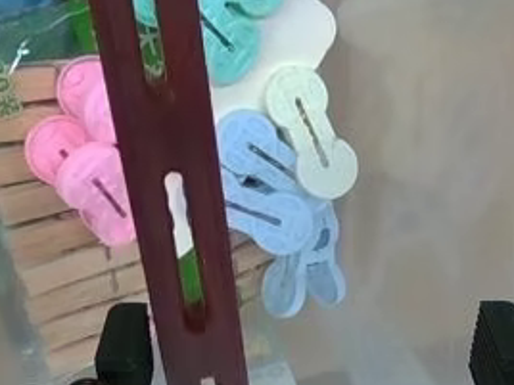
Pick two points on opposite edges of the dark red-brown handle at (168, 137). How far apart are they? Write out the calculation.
Physical size ≈ 1.7 cm
Edges: (119, 147), (211, 129)
Size in the image = √((211 − 119)² + (147 − 129)²) = 94 px
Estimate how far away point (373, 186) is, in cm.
34.9
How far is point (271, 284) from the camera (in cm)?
31.1
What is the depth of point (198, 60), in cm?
12.9
